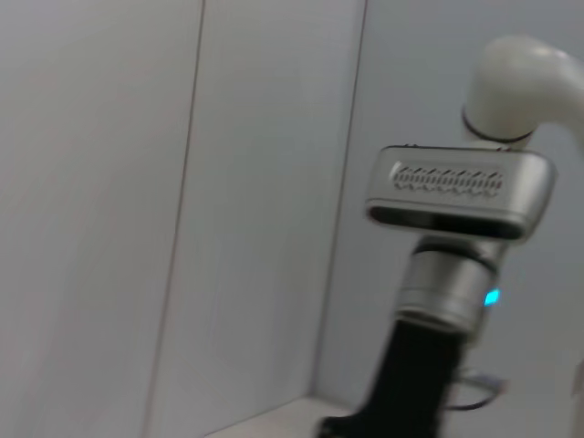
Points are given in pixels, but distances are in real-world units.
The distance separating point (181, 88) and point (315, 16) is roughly 0.29 m.
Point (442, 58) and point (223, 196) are 0.41 m apart.
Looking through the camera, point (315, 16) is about 0.79 m away.
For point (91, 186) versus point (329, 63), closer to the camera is point (91, 186).
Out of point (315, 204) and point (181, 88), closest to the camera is point (181, 88).
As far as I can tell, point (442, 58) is 0.84 m from the camera.
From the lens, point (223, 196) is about 0.67 m away.
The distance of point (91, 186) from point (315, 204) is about 0.40 m.
